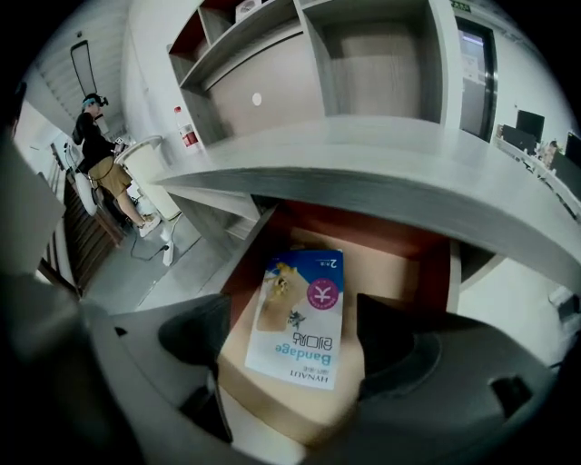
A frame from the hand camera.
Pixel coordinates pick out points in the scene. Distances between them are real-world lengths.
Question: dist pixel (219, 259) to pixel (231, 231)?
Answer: Somewhere around 25.0 cm.

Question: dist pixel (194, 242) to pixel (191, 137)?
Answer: Somewhere around 59.0 cm.

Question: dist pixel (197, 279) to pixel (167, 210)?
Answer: Somewhere around 82.8 cm.

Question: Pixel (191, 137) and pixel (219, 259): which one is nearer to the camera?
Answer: Pixel (191, 137) is in front.

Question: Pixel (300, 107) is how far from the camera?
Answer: 36.4 cm from the camera.

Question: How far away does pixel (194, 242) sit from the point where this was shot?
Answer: 74.9 cm or so.

